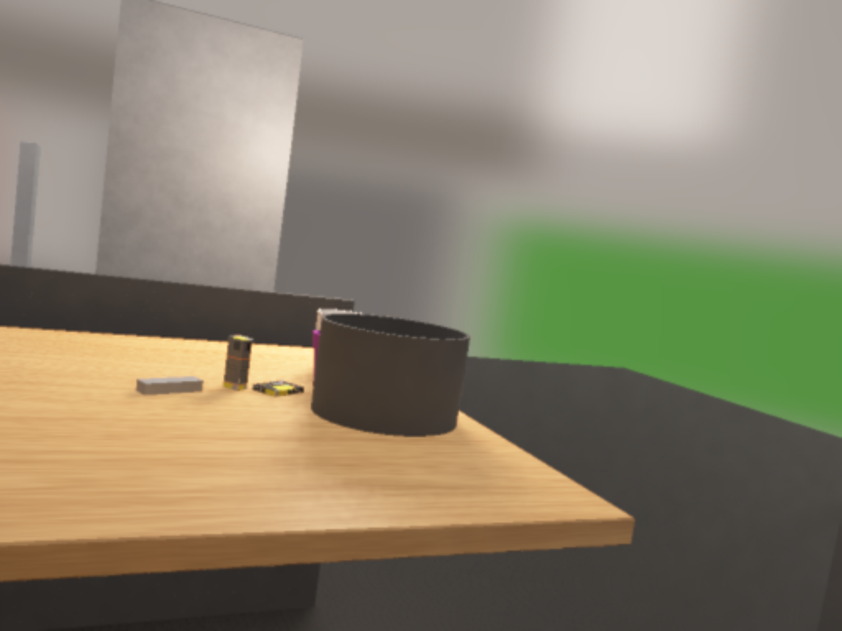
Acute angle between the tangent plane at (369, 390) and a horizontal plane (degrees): 90
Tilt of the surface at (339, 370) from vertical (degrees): 0
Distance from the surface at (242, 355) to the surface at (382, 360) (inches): 10
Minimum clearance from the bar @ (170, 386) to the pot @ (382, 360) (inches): 6
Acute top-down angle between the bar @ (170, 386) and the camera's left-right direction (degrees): 47
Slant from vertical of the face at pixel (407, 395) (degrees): 0
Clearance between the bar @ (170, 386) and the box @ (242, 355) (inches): 2
